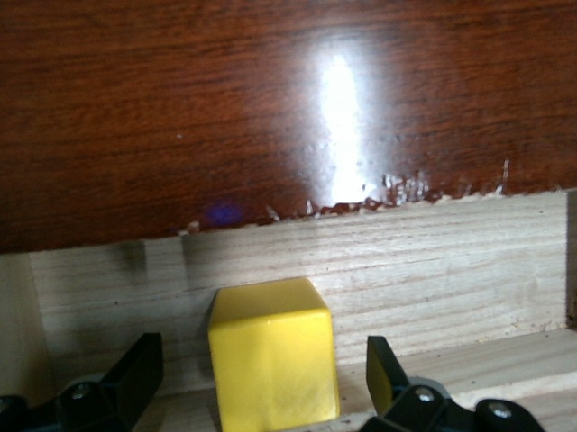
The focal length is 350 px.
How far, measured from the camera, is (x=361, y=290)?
0.192 metres

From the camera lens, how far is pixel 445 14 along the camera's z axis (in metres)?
0.097

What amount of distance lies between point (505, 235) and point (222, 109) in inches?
7.20

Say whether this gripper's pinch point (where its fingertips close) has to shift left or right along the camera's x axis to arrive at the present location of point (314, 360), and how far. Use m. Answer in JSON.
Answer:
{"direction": "right", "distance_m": 0.020}

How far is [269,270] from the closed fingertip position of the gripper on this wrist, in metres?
0.038

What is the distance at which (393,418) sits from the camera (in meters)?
0.093

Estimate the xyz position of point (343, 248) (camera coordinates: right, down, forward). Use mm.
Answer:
(29, 17, 188)

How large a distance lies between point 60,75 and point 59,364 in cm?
15.5

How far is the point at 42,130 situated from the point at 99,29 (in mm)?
29

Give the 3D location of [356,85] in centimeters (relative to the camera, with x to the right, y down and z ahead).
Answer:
(1.8, -3.6, 9.5)

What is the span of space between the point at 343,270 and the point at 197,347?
8.8 centimetres

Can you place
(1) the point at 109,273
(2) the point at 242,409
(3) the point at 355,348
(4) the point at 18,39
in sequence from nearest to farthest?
(4) the point at 18,39, (2) the point at 242,409, (1) the point at 109,273, (3) the point at 355,348

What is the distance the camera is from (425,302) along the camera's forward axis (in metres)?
0.198

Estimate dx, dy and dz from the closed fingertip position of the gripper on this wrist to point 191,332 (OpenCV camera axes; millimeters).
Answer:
(-41, 1, 19)

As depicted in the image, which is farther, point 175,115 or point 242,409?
point 242,409

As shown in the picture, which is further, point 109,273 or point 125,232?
point 109,273

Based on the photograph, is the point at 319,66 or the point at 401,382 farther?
the point at 401,382

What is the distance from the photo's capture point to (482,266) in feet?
0.657

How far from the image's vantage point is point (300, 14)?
92mm

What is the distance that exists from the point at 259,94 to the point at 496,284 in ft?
0.607

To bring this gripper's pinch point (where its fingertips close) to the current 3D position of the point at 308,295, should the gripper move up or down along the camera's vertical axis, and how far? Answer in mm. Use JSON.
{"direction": "up", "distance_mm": 24}

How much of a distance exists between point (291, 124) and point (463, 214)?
0.466ft

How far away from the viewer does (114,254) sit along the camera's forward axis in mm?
173

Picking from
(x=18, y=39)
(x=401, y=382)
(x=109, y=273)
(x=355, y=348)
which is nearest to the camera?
(x=18, y=39)

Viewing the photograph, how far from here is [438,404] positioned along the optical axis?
0.328 ft

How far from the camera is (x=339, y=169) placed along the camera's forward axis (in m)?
0.096

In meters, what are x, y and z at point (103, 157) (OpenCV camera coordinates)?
(-0.048, -0.015, 0.088)
